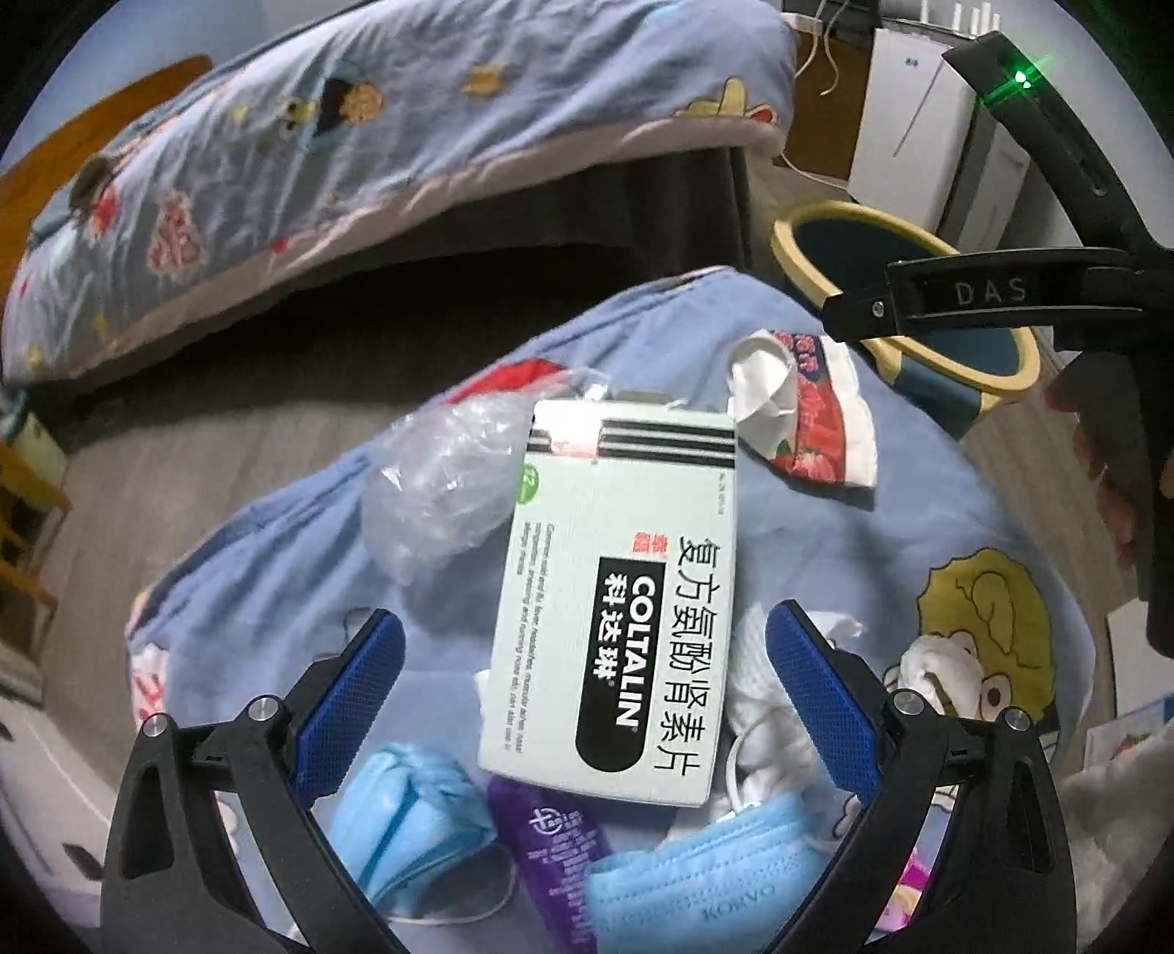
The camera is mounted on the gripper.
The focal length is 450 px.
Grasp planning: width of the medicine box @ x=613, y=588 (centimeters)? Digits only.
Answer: 7
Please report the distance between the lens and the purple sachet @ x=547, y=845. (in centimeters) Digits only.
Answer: 11
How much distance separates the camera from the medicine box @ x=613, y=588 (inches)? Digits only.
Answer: 5
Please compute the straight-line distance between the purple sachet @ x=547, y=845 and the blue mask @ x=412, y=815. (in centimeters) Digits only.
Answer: 5
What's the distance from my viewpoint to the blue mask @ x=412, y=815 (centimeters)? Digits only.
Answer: 12
